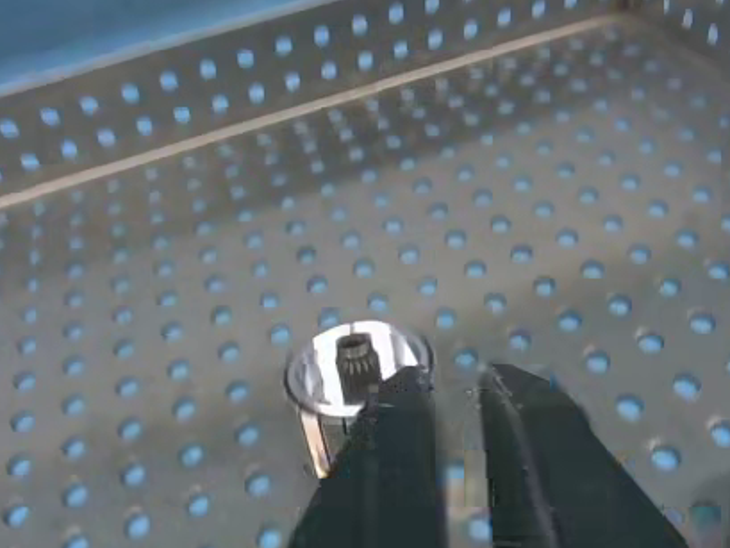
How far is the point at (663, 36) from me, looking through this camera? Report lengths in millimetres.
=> 315
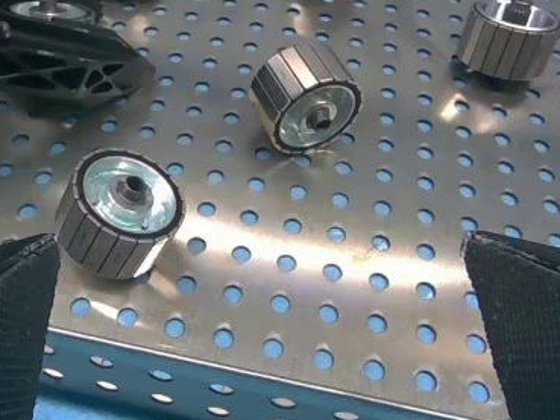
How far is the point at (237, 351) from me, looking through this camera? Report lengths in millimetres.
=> 189
